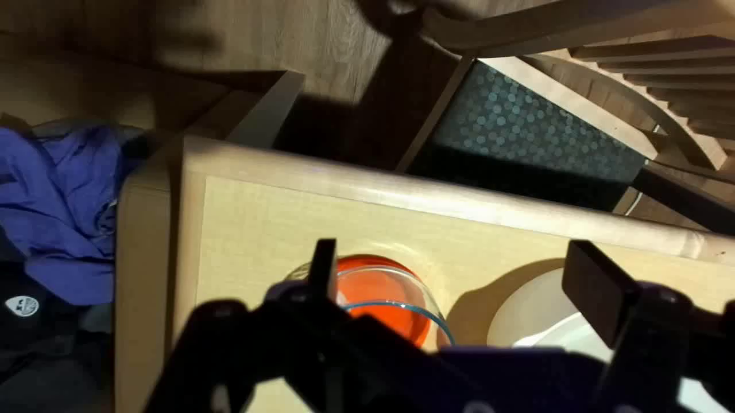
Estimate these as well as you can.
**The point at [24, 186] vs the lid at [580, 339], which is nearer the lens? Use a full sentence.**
Measured from the camera, the closer of the point at [24, 186] and the lid at [580, 339] is the lid at [580, 339].

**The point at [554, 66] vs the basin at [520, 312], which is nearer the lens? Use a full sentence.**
Of the point at [554, 66] and the basin at [520, 312], the lower depth value goes to the basin at [520, 312].

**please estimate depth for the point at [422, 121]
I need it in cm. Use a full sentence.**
The point at [422, 121] appears at a camera distance of 118.9 cm.

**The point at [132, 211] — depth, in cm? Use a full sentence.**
The point at [132, 211] sits 47.2 cm from the camera.

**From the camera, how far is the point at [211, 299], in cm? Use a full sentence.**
The distance between the lens and the point at [211, 299] is 43.5 cm.

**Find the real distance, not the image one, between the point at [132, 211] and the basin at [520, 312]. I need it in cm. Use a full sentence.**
Between the point at [132, 211] and the basin at [520, 312], the distance is 43.2 cm.

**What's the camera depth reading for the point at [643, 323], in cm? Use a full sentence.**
The estimated depth of the point at [643, 323] from the camera is 9.6 cm.

